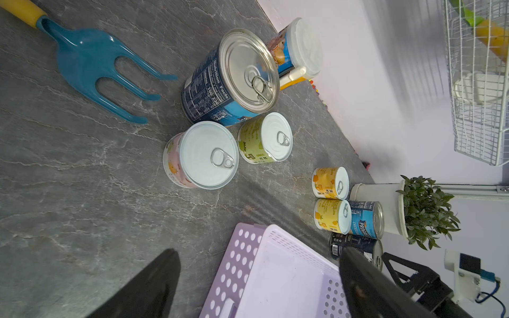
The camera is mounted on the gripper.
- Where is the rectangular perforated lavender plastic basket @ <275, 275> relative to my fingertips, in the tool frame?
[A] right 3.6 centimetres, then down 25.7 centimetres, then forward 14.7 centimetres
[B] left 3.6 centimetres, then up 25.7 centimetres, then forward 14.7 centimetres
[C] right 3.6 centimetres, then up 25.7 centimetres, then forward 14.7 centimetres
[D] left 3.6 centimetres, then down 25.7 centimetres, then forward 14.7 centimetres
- [A]
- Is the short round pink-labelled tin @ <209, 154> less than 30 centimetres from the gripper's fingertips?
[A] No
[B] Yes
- [B]
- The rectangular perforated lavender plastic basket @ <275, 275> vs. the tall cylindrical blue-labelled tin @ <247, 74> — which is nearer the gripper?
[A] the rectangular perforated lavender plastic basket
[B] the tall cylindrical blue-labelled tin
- [B]
